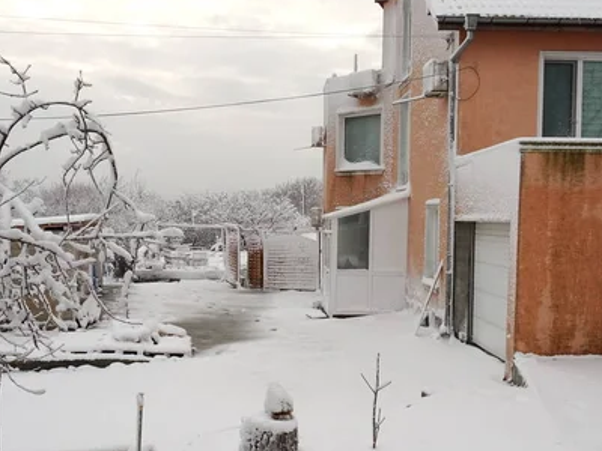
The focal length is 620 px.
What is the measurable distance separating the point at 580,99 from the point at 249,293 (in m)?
12.1

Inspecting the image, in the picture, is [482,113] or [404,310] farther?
[404,310]

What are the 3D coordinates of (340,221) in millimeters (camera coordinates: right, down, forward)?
(922, -82, 14237)

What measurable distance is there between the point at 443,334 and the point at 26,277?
25.5 feet

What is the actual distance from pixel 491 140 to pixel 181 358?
21.0 ft

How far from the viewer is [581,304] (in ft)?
24.3

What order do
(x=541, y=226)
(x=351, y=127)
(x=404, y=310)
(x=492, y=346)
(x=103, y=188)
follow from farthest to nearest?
1. (x=351, y=127)
2. (x=404, y=310)
3. (x=492, y=346)
4. (x=541, y=226)
5. (x=103, y=188)

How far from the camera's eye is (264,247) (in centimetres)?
2159

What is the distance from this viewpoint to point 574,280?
740 centimetres

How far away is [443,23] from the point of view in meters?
9.92

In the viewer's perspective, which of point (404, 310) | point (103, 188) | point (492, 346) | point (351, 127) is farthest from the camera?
point (351, 127)

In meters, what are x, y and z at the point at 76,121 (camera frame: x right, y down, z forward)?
(-1.45, -0.67, 4.00)

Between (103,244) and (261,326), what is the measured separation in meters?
9.74

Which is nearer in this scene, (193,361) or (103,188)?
(103,188)

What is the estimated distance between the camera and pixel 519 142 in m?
7.39

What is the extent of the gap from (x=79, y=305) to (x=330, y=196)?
1300cm

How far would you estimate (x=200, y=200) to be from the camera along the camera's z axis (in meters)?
41.9

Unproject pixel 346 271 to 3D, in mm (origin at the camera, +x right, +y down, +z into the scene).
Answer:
(1052, 1055, 14085)

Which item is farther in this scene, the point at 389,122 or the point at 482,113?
the point at 389,122

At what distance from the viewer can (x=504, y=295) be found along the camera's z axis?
856 centimetres

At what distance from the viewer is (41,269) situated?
394cm

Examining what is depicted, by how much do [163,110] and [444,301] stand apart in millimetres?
10737

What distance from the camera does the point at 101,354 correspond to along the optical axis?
10.2m
